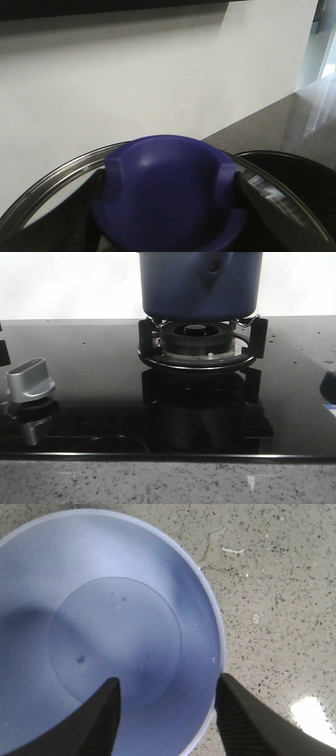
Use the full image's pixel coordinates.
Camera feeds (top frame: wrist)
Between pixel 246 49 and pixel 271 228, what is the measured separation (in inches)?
21.62

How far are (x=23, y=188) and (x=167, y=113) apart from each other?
0.843ft

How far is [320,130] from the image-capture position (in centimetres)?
62.7

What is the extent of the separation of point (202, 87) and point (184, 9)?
0.522 feet

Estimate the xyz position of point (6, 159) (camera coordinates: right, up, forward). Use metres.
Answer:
(-0.202, -0.055, 0.328)

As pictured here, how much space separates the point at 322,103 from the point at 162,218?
2.563ft

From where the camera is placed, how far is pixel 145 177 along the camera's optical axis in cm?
11.2

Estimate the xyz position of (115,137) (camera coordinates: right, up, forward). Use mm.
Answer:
(-88, -36, 427)

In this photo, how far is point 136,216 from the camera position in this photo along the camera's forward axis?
99mm

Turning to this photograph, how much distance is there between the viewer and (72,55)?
332 millimetres

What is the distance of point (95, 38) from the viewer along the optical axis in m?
0.34

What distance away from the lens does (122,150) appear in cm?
11.3

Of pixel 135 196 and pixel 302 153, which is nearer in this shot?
pixel 135 196

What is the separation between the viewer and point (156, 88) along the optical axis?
446 millimetres

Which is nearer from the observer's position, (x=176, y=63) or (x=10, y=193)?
(x=10, y=193)

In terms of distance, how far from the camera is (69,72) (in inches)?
13.29

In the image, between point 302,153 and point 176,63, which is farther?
point 302,153

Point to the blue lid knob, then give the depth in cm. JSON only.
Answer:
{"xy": [168, 191], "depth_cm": 10.8}
